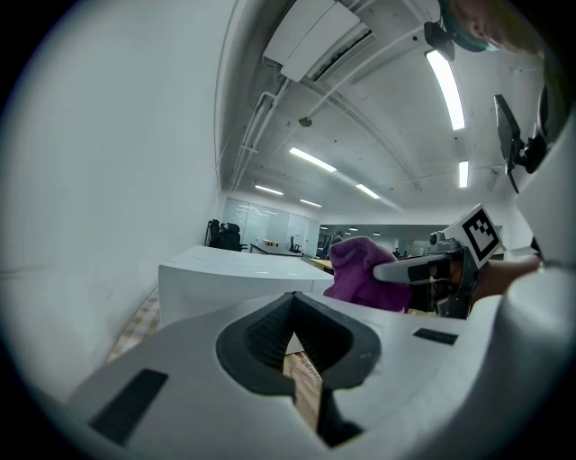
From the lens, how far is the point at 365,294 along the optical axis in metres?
0.17

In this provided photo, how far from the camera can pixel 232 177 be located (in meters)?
4.08

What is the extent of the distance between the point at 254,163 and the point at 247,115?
2.38 meters

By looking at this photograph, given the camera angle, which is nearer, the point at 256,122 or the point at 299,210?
the point at 256,122

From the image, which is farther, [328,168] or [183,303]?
[328,168]

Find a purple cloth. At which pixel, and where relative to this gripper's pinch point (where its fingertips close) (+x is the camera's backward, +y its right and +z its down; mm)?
(361, 273), offset (-71, 97, 14)

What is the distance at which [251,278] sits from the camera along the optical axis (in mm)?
278

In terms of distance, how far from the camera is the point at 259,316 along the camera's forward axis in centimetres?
7.0

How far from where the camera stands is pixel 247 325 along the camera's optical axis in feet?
0.20

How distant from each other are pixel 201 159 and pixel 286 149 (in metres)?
2.98

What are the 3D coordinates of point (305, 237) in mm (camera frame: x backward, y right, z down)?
(-5777, 664, 428)

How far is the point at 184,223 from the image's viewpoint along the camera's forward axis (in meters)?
1.16

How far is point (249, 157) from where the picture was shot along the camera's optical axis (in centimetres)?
293.8

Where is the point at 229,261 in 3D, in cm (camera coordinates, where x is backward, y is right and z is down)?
(-35.7, -17.1, 9.7)

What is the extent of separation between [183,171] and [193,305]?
3.426 ft

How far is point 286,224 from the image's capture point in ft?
19.02

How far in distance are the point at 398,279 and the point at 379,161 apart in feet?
14.04

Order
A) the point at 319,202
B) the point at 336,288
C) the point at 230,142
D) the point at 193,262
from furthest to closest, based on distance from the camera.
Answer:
the point at 319,202
the point at 230,142
the point at 193,262
the point at 336,288
